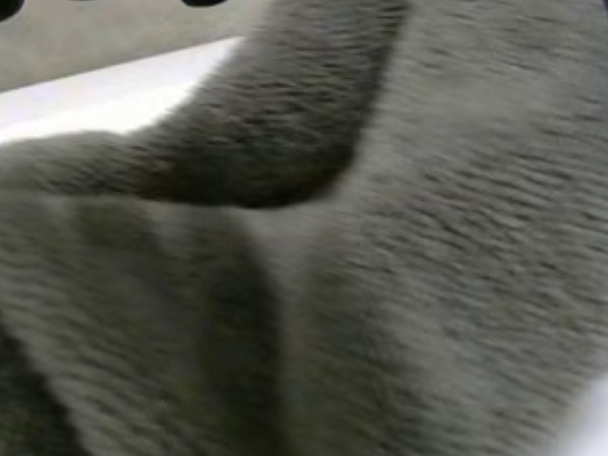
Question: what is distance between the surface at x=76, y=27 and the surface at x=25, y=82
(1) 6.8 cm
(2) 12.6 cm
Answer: (1)

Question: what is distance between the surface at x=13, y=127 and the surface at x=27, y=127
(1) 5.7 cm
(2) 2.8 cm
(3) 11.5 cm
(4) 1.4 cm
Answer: (4)

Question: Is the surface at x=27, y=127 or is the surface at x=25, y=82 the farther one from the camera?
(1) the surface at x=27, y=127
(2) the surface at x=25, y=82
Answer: (2)

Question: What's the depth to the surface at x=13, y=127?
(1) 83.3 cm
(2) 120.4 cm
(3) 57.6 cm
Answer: (3)

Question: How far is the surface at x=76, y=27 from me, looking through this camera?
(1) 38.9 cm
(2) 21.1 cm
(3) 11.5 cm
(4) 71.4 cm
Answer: (4)

